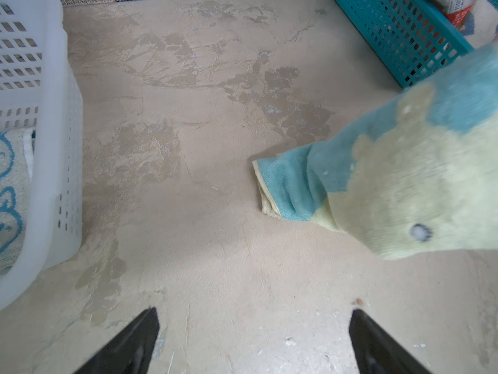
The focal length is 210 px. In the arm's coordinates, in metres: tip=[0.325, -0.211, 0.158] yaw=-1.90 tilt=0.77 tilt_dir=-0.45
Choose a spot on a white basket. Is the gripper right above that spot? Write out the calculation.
White basket: pixel (15, 33)
Going straight down, the gripper lands at: (236, 270)
Offset right in the picture ≈ -0.227 m
Offset up in the picture ≈ 0.216 m
Picture right, in the arm's axes = (cos(yaw), sin(yaw)) = (cos(-1.90), sin(-1.90)) = (-0.323, -0.946)
Picture up, in the arm's axes = (-sin(yaw), cos(yaw)) = (0.946, -0.323)
Move = offset right * picture right + offset up * picture up = -0.227 * (-0.323, -0.946) + 0.216 * (0.946, -0.323) = (0.278, 0.145) m
Goal = tip + move = (0.325, -0.211) + (0.278, 0.145) = (0.603, -0.066) m
Distance to move = sqrt(0.278^2 + 0.145^2) = 0.314 m
Lined up (within 0.02 m)? 0.314 >= 0.02, so no
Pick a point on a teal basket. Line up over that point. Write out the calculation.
Teal basket: pixel (416, 42)
Going straight down, the gripper lands at: (236, 270)
Offset right in the picture ≈ 0.252 m
Offset up in the picture ≈ 0.285 m
Picture right, in the arm's axes = (cos(yaw), sin(yaw)) = (cos(-1.90), sin(-1.90)) = (-0.323, -0.946)
Picture up, in the arm's axes = (-sin(yaw), cos(yaw)) = (0.946, -0.323)
Move = offset right * picture right + offset up * picture up = 0.252 * (-0.323, -0.946) + 0.285 * (0.946, -0.323) = (0.188, -0.330) m
Goal = tip + move = (0.325, -0.211) + (0.188, -0.330) = (0.513, -0.541) m
Distance to move = sqrt(0.188^2 + (-0.330)^2) = 0.380 m
Lined up before moving (within 0.02 m)? 0.380 >= 0.02, so no
